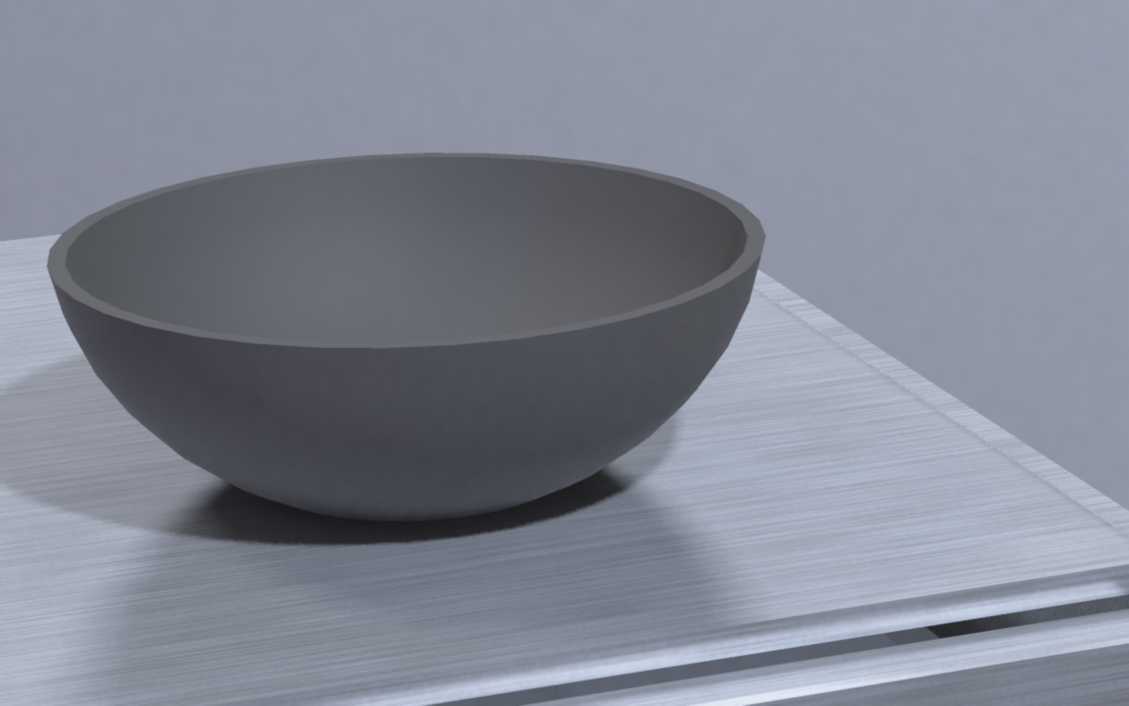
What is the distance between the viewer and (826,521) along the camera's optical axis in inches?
27.84

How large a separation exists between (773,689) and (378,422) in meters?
0.075

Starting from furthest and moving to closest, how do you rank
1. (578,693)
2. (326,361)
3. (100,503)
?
1. (578,693)
2. (100,503)
3. (326,361)

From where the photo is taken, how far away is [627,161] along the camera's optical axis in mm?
3333

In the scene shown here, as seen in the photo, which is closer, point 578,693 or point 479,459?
point 479,459

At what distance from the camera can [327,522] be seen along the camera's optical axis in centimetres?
71.3

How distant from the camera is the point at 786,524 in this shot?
70.6 centimetres

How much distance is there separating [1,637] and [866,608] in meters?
0.132

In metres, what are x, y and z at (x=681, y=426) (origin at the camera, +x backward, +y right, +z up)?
(-0.756, 0.020, -0.013)

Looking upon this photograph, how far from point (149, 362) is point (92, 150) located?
2.874 m

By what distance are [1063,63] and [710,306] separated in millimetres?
2494

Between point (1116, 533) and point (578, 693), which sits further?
point (578, 693)

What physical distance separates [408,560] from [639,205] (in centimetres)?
9.8

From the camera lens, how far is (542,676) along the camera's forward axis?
654 millimetres

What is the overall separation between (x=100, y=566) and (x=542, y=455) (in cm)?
7.2

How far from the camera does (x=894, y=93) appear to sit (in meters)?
3.223

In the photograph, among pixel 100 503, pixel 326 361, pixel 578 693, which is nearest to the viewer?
pixel 326 361

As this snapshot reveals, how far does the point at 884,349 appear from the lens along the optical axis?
3284mm

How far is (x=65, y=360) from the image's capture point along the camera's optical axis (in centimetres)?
80.3

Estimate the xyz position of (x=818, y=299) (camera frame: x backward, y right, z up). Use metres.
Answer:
(-3.297, 0.190, 0.040)

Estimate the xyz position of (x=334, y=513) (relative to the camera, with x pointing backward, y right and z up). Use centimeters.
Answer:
(-70.9, -3.7, -2.6)

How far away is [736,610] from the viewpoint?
26.36 inches
